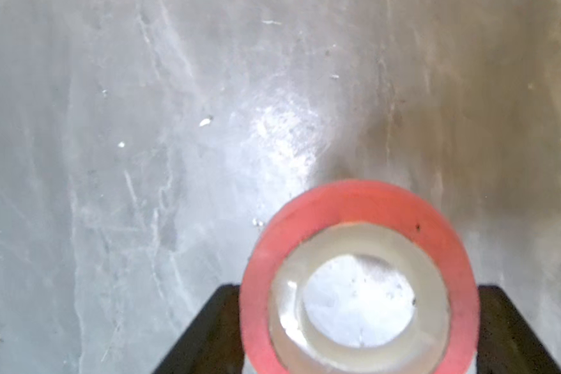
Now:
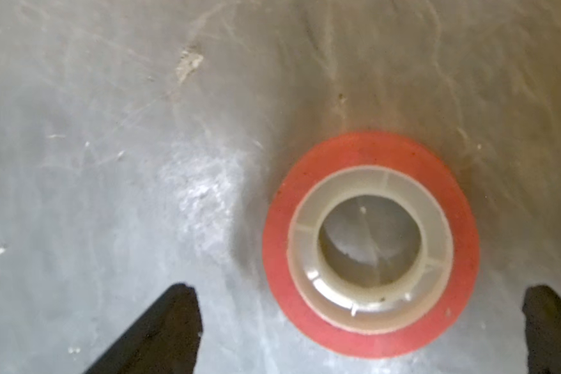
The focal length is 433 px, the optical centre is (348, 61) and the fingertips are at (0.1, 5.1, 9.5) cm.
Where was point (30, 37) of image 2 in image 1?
out of view
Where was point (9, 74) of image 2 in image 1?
out of view
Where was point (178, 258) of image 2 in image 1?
[368, 156]
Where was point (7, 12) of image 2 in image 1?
out of view
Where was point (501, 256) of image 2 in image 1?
out of view
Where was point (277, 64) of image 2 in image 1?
out of view
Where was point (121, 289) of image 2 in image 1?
[310, 176]
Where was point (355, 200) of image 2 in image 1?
[557, 129]
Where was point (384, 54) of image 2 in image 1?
out of view
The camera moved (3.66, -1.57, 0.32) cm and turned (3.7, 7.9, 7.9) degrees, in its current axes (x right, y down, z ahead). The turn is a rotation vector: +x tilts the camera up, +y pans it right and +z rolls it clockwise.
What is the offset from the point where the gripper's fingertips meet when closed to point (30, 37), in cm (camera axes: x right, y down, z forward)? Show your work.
In image 1: out of view, so can't triangulate
Depth by eye ≈ 10.5 cm
Right of the camera = (x - centre x) · depth / focal length = (30 - 348) · 10.5 / 433 = -7.7 cm
Down from the camera = (y - centre y) · depth / focal length = (37 - 61) · 10.5 / 433 = -0.6 cm
Offset = (right, down, depth) - fingertips = (-7.7, -0.6, 10.5) - (0.1, 5.1, 9.5) = (-7.8, -5.7, 1.0) cm
Would closing now pinch that exact spot? no
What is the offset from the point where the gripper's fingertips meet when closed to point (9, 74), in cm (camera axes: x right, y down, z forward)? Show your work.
In image 1: out of view, so can't triangulate
Depth by eye ≈ 10.7 cm
Right of the camera = (x - centre x) · depth / focal length = (9 - 348) · 10.7 / 433 = -8.4 cm
Down from the camera = (y - centre y) · depth / focal length = (74 - 61) · 10.7 / 433 = 0.3 cm
Offset = (right, down, depth) - fingertips = (-8.4, 0.3, 10.7) - (0.1, 5.1, 9.5) = (-8.5, -4.8, 1.2) cm
Would closing now pinch that exact spot? no
